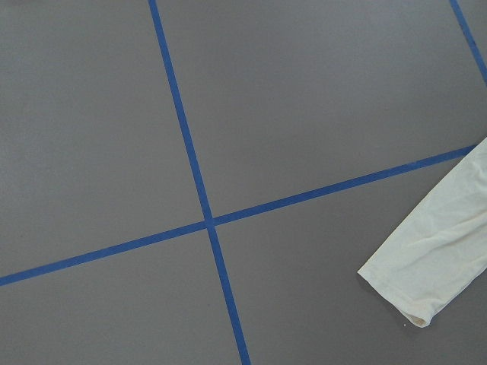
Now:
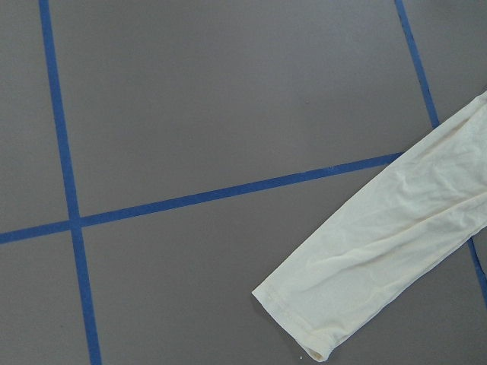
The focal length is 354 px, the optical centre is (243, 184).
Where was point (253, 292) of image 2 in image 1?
[358, 271]
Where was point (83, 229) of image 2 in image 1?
[216, 227]
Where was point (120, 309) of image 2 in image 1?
[252, 290]
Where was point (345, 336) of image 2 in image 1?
[442, 305]
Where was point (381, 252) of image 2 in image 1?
[466, 231]
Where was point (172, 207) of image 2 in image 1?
[284, 206]
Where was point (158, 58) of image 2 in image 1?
[260, 85]
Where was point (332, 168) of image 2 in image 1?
[414, 163]
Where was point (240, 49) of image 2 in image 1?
[325, 70]
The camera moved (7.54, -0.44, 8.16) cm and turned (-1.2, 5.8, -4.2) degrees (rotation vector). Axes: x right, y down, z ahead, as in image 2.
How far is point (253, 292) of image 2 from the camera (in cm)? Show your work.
Match in image 1: (358, 271)
Lens distortion: small
Without the rotation = (358, 271) rotated by (1.2, -5.8, 4.2) degrees = (313, 268)
Shift in x = 313 − 253 = 60 px
Pixels from centre = 313 − 243 = 70 px
Depth = (focal length × move right − pixels from centre × move ahead) ÷ shift = (354 × 7.54 − 70 × 8.16) ÷ 60 = (2669.16 − 571.2) ÷ 60 = 2097.96 ÷ 60 = 35.0 cm
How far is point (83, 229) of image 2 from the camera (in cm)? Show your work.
Match in image 1: (216, 227)
Lens distortion: small
Without the rotation = (216, 227) rotated by (1.2, -5.8, 4.2) degrees = (177, 217)
Shift in x = 177 − 83 = 94 px
Pixels from centre = 177 − 243 = -66 px
Depth = (focal length × move right − pixels from centre × move ahead) ÷ shift = (354 × 7.54 − (-66) × 8.16) ÷ 94 = (2669.16 − (-538.56)) ÷ 94 = 3207.72 ÷ 94 = 34.1 cm
